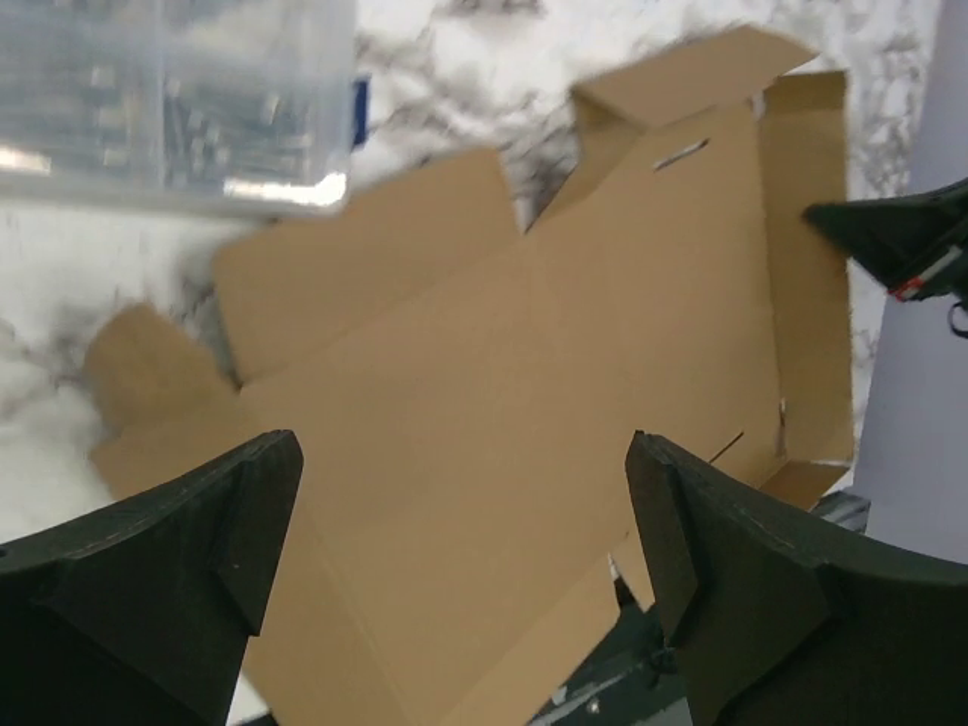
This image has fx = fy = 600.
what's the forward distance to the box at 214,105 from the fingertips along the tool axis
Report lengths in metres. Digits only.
0.153
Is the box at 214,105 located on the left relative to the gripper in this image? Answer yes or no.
yes
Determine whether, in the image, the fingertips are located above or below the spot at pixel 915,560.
above
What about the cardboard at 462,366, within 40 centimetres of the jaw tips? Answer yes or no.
yes
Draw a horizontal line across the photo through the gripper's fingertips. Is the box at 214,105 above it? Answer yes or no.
yes
